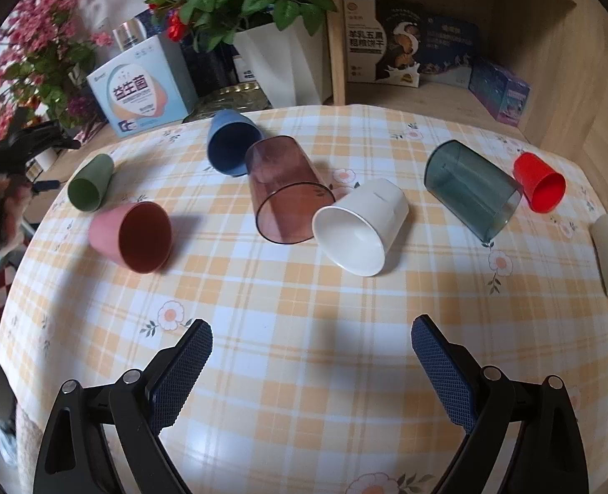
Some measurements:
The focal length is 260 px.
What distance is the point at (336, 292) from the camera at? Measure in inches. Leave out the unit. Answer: 8.3
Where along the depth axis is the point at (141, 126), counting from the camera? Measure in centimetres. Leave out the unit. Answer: 53.2
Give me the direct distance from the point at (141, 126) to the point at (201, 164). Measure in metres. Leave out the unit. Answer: 0.400
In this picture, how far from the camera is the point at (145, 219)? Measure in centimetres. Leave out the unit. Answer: 22.7
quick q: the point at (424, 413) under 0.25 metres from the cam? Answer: Yes
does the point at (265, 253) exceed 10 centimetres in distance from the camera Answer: Yes
